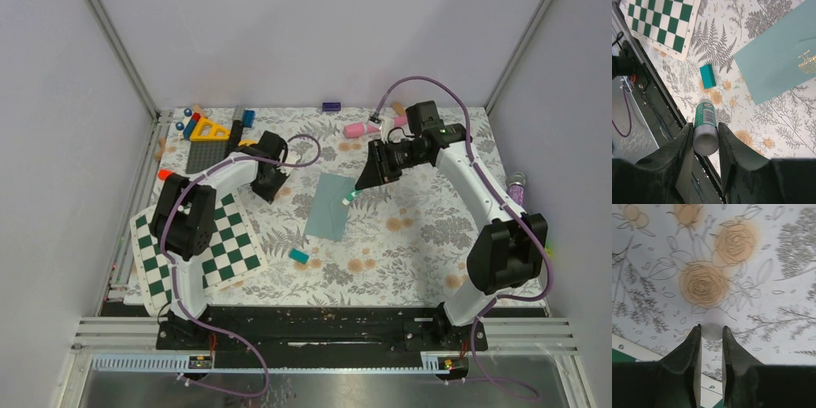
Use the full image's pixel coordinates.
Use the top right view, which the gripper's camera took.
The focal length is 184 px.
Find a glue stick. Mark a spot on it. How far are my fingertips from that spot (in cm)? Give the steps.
Where the fingertips would meet: pixel (706, 126), depth ≈ 14.9 cm
Glue stick: pixel (705, 115), depth ≈ 14.5 cm
Ahead = object depth − fingertip depth = 14.5 − 14.9 = -0.4 cm
Right of the fingertips ≈ 0.0 cm
Down from the fingertips ≈ -0.9 cm
Total distance = √(ahead² + right² + down²) = √((-0.4)² + 0.0² + (-0.9)²) = 1.0 cm
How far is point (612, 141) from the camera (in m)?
0.780
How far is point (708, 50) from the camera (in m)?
0.404
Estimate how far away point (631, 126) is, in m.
0.656
